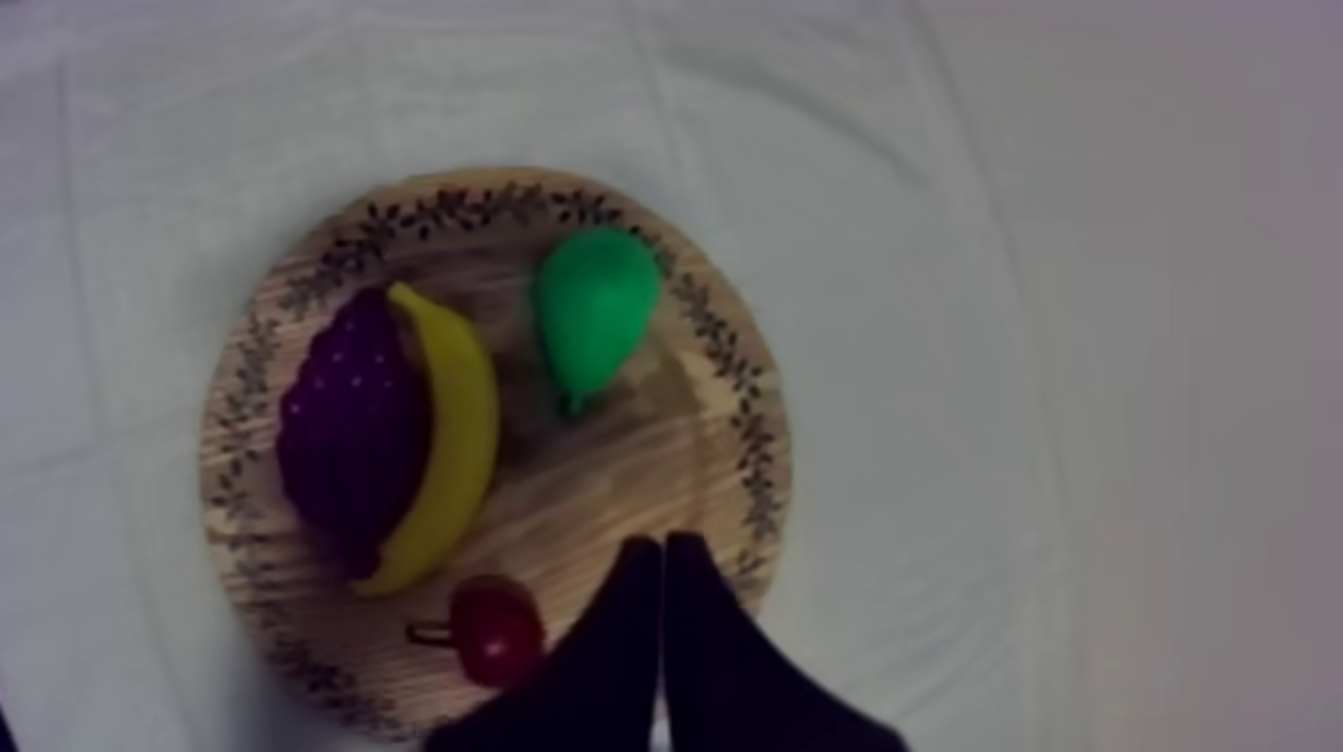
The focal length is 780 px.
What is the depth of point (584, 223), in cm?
39.4
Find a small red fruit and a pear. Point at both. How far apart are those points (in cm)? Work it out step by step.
Small red fruit: pixel (496, 629), depth ≈ 33.3 cm
Pear: pixel (594, 305), depth ≈ 34.2 cm
Gap across the image ≈ 15.3 cm
Depth gap = 34.2 - 33.3 = 0.9 cm
Straight-line distance = √(gap across the image² + depth gap²) = √(15.3² + 0.9²) = 15.3 cm
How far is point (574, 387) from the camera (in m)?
0.368
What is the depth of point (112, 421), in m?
0.301
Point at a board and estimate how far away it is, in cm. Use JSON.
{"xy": [580, 477], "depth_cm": 39.3}
